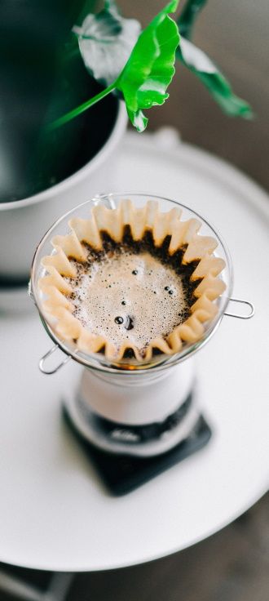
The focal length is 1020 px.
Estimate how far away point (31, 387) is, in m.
0.698
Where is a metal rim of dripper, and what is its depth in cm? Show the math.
Pixel: (142, 367)
Endpoints: (47, 331), (231, 272)
Apparent span = √((231 - 47)² + (331 - 272)²) = 193 px
True span ≈ 10.8 cm
Depth = focal length × true span / apparent span = 1020 × 10.8 / 193 = 57.1 cm
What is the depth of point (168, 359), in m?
0.568
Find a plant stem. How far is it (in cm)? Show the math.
Pixel: (80, 109)
Endpoints: (47, 130), (116, 82)
Apparent span = √((116 - 47)² + (130 - 82)²) = 84 px
True span ≈ 5.2 cm
Depth = focal length × true span / apparent span = 1020 × 5.2 / 84 = 63.1 cm
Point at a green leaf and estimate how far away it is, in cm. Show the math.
Pixel: (213, 80)
Endpoints: (180, 41), (247, 118)
Apparent span = √((247 - 180)² + (118 - 41)²) = 102 px
True span ≈ 6.7 cm
Depth = focal length × true span / apparent span = 1020 × 6.7 / 102 = 67.0 cm
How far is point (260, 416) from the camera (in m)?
0.682
